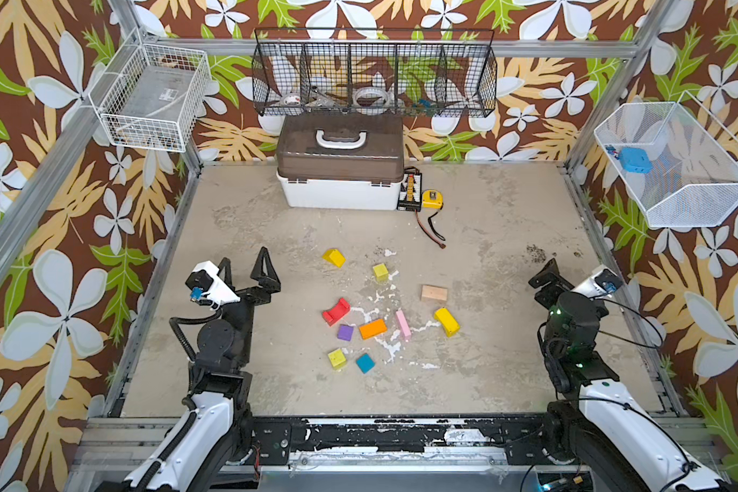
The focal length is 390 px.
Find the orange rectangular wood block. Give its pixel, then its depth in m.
(370, 330), 0.896 m
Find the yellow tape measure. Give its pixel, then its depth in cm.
(434, 199), 111.0 cm
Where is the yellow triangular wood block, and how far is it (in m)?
(332, 255), 1.004 m
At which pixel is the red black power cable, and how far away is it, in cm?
(438, 236), 105.6 cm
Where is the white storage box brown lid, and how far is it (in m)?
(327, 159), 0.955 m
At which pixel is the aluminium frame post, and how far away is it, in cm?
(655, 31), 90.5 cm
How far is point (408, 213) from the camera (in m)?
1.109
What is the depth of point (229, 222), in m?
1.092
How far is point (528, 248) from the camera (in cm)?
103.9
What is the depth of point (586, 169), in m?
1.216
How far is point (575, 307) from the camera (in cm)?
64.3
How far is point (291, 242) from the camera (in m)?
1.055
